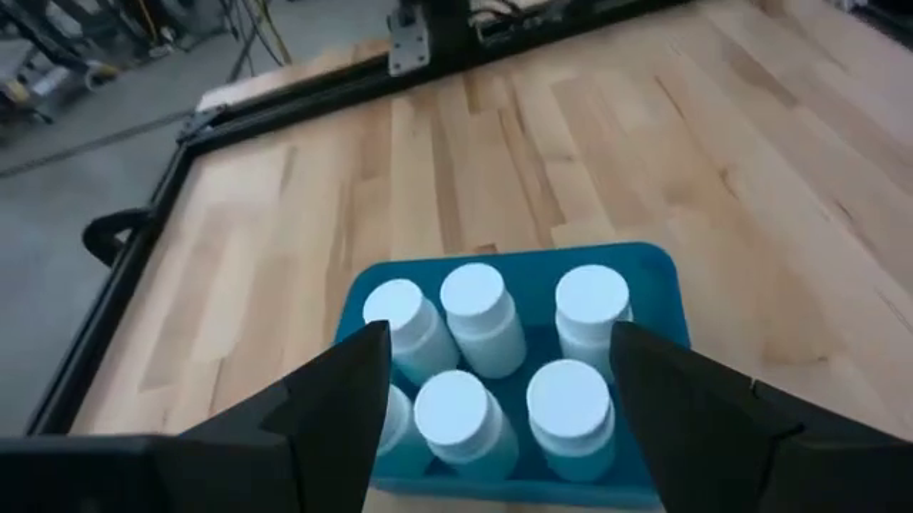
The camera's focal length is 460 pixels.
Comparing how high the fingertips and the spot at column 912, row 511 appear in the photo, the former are higher.
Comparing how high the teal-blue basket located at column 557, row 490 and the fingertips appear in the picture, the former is lower.
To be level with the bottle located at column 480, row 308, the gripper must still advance 13.4 cm.
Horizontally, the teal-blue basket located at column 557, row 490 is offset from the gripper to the right.
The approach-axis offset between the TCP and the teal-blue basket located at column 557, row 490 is 7.1 cm.
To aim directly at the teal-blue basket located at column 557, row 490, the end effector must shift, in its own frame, down.
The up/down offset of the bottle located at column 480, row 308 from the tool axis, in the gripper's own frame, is 5.6 cm down.
